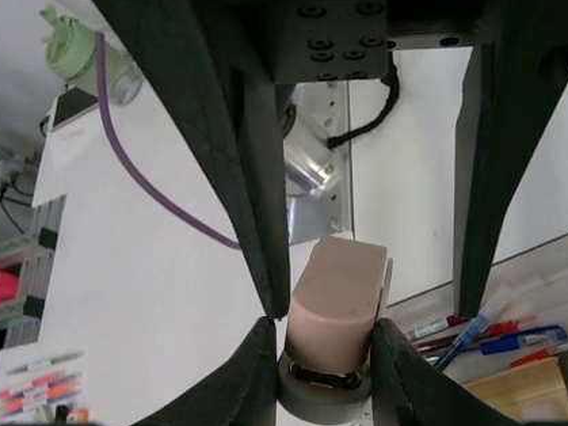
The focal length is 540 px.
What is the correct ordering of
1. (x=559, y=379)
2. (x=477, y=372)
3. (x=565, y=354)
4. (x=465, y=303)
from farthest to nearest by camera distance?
(x=477, y=372)
(x=559, y=379)
(x=565, y=354)
(x=465, y=303)

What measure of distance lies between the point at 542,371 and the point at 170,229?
1.590 feet

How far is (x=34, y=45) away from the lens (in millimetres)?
1006

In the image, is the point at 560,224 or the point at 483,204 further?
the point at 560,224

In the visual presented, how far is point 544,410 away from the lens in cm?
35.8

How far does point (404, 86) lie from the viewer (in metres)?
0.565

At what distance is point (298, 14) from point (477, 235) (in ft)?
0.240

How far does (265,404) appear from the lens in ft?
0.307

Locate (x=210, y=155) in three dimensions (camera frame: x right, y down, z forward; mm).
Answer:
(-18, -14, 139)

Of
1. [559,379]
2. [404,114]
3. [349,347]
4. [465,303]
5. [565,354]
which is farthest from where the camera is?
[404,114]

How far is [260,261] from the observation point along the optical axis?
152mm

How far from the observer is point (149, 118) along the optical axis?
0.829 metres

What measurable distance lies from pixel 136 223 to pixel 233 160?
0.635 meters

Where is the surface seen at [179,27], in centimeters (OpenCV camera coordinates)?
(-2.1, -3.7, 11.2)

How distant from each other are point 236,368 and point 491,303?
1.148 feet

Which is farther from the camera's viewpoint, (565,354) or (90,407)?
(90,407)

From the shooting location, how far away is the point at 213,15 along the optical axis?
0.392 ft

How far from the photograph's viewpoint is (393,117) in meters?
0.558

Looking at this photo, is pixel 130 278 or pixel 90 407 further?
pixel 130 278

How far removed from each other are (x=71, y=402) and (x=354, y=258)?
2.065 feet

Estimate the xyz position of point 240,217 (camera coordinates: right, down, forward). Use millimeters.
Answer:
(-12, 1, 148)

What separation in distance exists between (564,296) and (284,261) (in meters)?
0.309

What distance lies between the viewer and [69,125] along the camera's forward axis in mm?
952
